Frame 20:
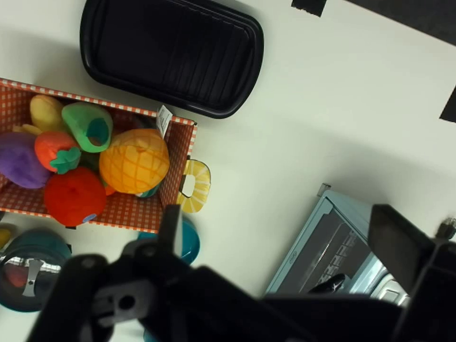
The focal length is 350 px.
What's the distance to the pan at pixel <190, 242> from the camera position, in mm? 636 millimeters
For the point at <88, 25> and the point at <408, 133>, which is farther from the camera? the point at <408, 133>
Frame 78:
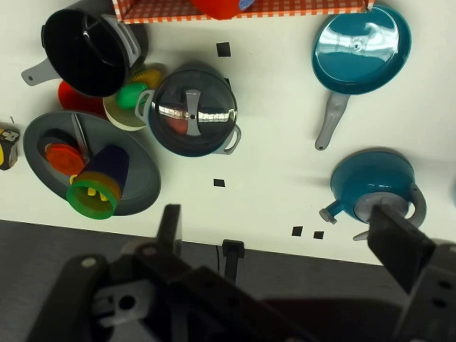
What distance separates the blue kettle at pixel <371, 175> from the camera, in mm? 542 millimeters
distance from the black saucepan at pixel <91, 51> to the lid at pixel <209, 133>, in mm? 214 millimeters
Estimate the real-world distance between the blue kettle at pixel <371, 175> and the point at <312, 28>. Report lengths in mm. 234 millimeters
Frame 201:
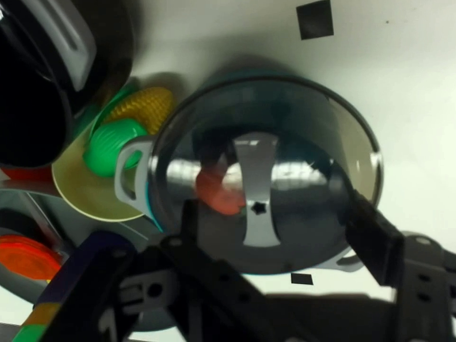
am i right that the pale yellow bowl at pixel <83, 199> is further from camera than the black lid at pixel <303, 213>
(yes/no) yes
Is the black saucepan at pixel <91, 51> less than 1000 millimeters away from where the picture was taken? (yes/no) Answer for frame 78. yes
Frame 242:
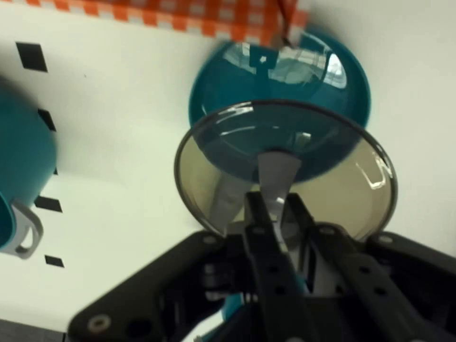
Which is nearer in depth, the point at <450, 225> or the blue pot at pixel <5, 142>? the blue pot at pixel <5, 142>
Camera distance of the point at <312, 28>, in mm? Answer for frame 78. 459 millimeters
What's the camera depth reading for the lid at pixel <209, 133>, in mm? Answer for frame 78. 469 millimeters
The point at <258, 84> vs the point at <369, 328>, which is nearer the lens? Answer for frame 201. the point at <369, 328>
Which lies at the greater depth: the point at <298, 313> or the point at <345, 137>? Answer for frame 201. the point at <345, 137>
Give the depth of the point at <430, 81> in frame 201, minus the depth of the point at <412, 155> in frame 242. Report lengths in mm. -51 millimeters
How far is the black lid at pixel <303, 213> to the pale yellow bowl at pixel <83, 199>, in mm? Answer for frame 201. 145 millimeters
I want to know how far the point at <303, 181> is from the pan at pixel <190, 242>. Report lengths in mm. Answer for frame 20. 231 millimeters
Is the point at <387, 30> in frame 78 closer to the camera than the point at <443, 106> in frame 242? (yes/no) no
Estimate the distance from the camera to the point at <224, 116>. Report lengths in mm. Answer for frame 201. 156 millimeters
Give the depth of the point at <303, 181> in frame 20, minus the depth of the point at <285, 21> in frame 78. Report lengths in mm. 176 millimeters
